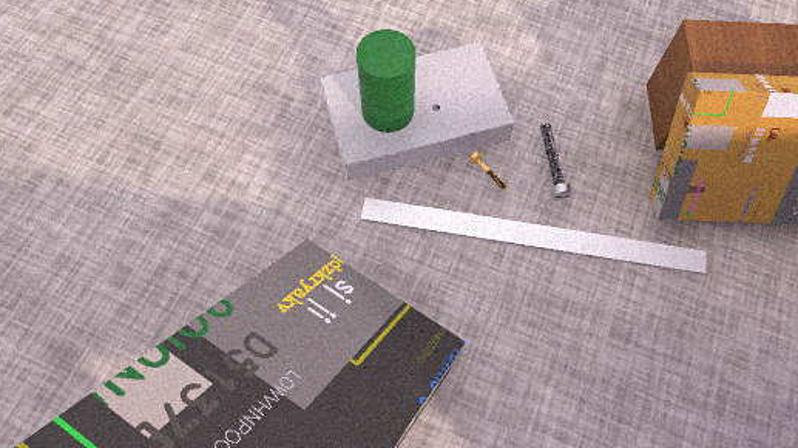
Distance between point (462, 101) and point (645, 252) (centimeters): 12
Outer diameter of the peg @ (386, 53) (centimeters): 3
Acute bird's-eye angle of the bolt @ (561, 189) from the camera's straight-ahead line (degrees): 6
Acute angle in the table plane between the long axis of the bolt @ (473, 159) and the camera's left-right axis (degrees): 51
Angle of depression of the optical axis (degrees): 67
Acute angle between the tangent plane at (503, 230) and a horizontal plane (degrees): 0
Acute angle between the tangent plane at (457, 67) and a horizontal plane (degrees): 0
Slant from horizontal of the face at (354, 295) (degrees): 36
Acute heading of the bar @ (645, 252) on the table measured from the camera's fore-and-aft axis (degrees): 80
